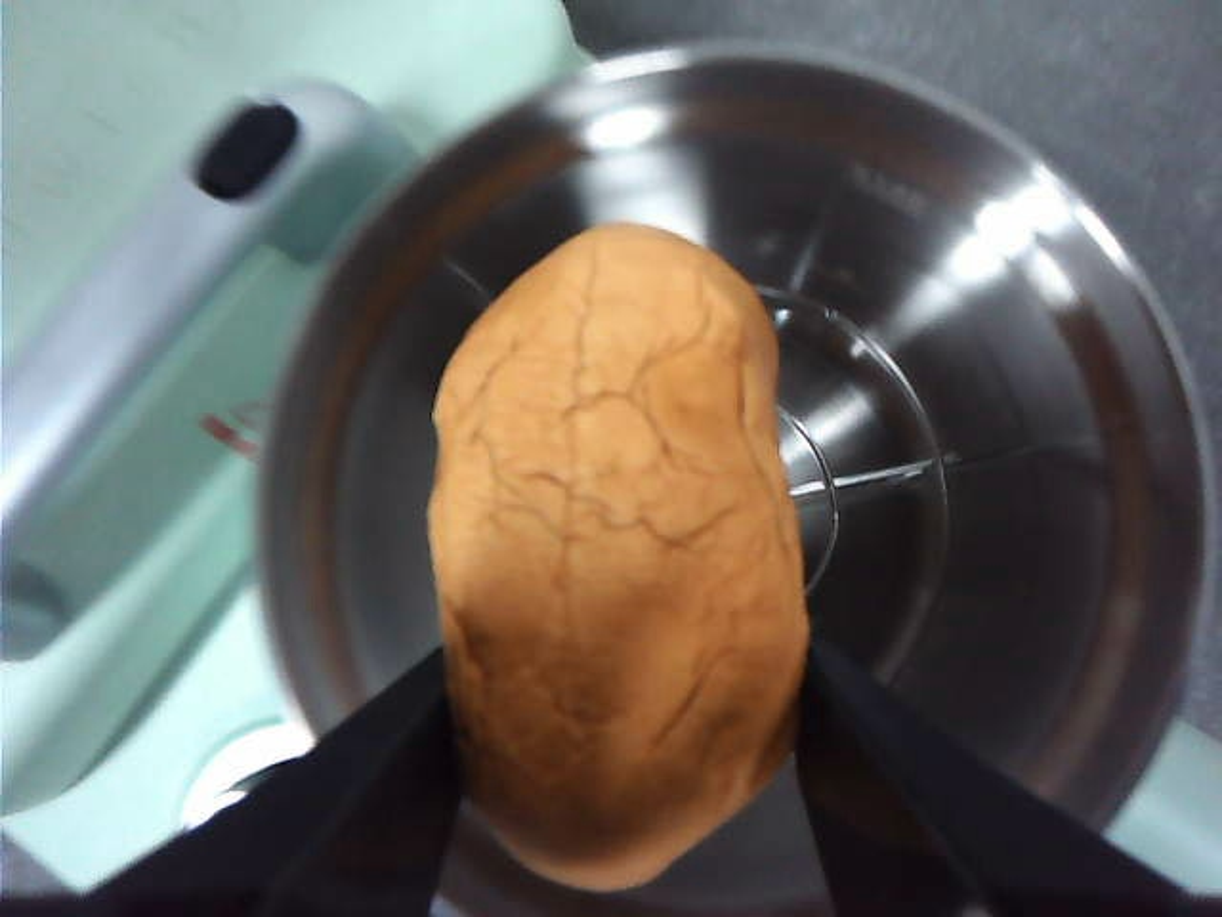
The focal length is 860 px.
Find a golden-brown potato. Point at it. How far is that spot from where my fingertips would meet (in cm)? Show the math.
Where the fingertips would meet: at (633, 662), depth ≈ 12.3 cm
Golden-brown potato: at (611, 553), depth ≈ 9.9 cm
Ahead = object depth - fingertip depth = 9.9 - 12.3 = -2.4 cm
Right of the fingertips ≈ -0.3 cm
Down from the fingertips ≈ -1.8 cm
Total distance = √(ahead² + right² + down²) = √((-2.4)² + (-0.3)² + (-1.8)²) = 3.0 cm
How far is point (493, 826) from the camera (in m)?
0.102
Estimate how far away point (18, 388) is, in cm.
16.2
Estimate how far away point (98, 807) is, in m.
0.217
